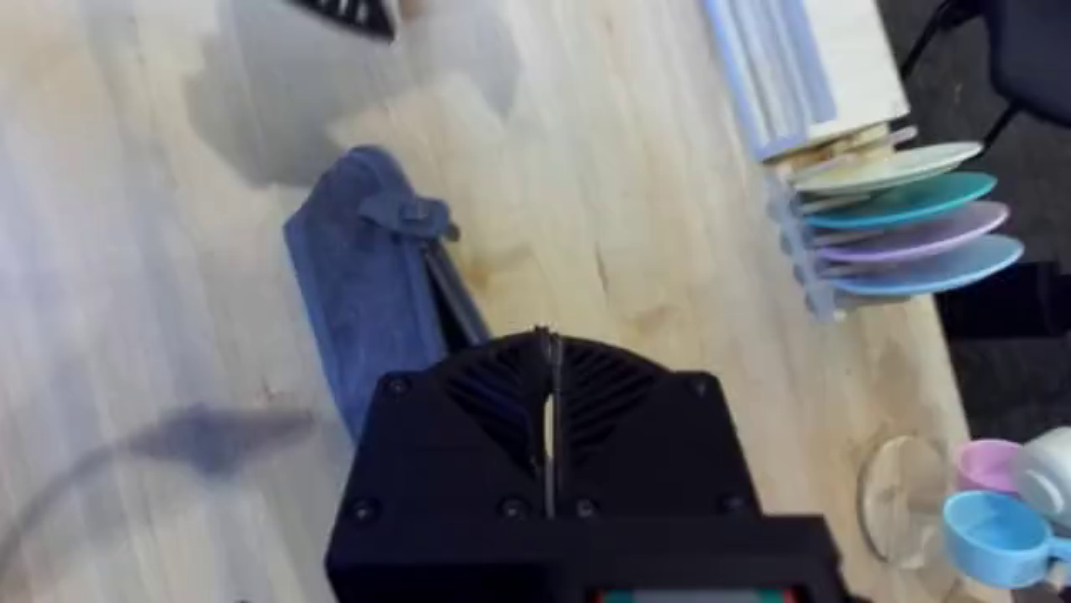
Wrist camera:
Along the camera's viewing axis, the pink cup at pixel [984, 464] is 17.9 inches out.
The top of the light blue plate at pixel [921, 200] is 4.5 inches above the table.
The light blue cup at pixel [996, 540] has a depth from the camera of 14.9 inches.
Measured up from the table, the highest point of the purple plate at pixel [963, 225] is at 4.6 inches.
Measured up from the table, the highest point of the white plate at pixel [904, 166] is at 4.6 inches.
